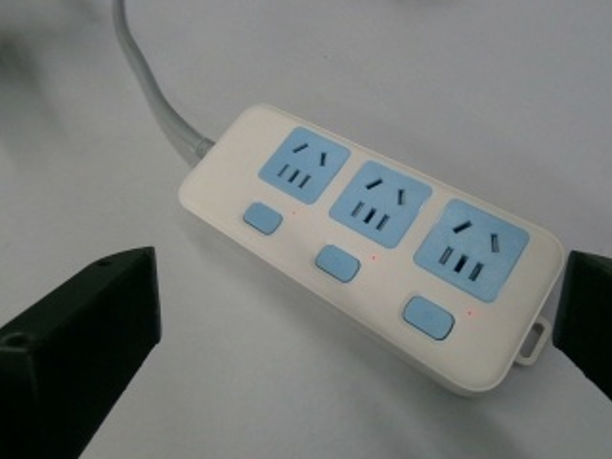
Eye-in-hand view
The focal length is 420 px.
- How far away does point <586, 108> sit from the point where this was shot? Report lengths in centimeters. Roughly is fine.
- 21 centimeters.
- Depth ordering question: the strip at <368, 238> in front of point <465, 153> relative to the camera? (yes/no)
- Yes.
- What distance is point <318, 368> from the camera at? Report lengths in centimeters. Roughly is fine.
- 18 centimeters.
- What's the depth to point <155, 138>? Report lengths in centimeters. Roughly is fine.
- 27 centimeters.
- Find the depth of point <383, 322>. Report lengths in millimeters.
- 159 millimeters.
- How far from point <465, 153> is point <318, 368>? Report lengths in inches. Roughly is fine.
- 5 inches.
